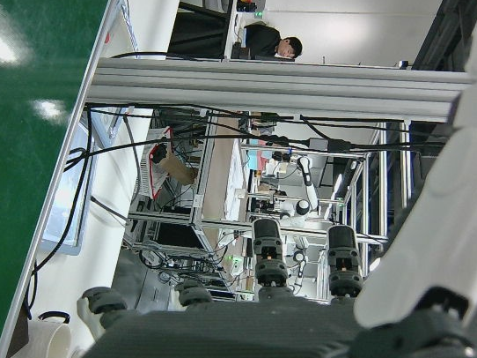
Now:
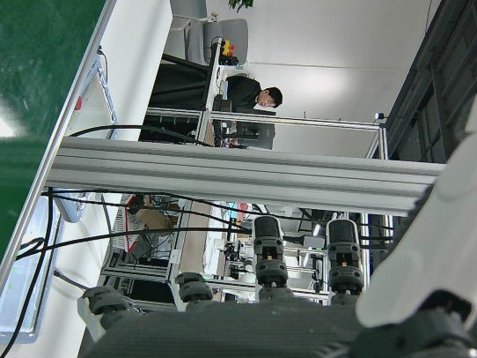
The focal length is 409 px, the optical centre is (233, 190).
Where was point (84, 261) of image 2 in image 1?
[115, 192]
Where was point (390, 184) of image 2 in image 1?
[388, 89]
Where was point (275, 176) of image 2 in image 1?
[285, 86]
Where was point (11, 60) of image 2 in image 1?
out of view
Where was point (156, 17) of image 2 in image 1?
out of view
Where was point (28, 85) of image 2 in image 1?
out of view
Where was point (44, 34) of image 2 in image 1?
out of view
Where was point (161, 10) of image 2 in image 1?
out of view
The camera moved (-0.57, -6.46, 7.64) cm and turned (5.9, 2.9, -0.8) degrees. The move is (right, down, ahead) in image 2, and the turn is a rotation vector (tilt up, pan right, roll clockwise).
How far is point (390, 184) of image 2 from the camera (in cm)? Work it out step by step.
Match in image 1: (388, 89)
Lens distortion: small
Corrected for the turn = (388, 89) rotated by (-5.9, -2.9, 0.8) degrees = (363, 136)
Parallax in y = 136 - 184 = -48 px
Pixels from centre = 136 - 190 = -54 px
Depth = (focal length * move down - pixels from centre * move ahead) / parallax = (409 * (-6.46) - (-54) * 7.64) / (-48) = (-2642.14 - (-412.56)) / (-48) = -2229.58 / (-48) = 46.4 cm
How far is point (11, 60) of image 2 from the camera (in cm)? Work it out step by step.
Match in image 1: out of view, so can't triangulate
Depth: about 28.1 cm
